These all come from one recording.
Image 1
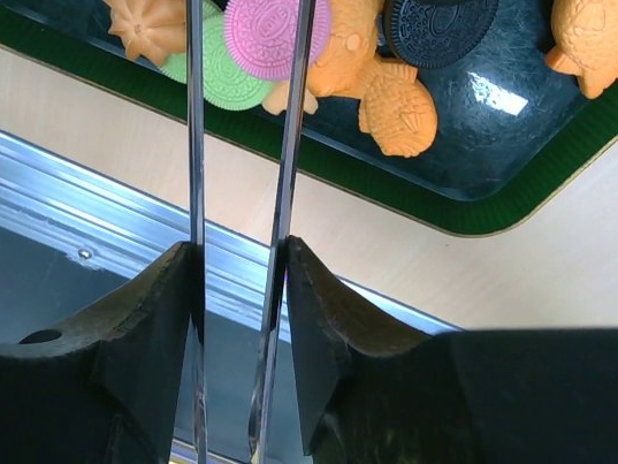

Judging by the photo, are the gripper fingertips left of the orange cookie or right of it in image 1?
Left.
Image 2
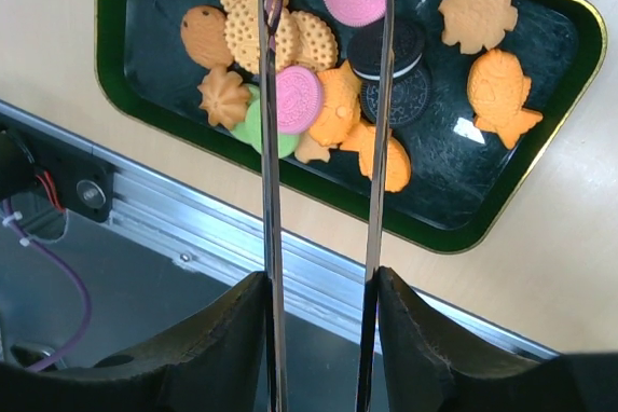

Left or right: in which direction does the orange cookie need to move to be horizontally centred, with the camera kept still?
Right.
